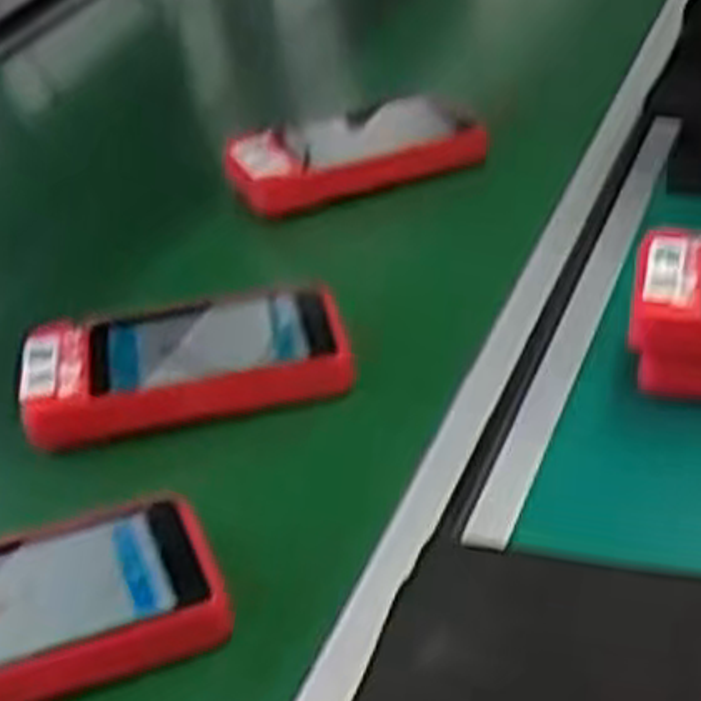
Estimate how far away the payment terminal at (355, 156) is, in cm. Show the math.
Endpoints: (230, 185), (486, 126)
Real size ≈ 13.0 cm
Apparent size = √((486 - 230)² + (185 - 126)²) = 263 px
Focal length ≈ 1270 px
Distance from the camera = focal length · real size / apparent size = 1270 · 13.0 / 263 = 62.8 cm
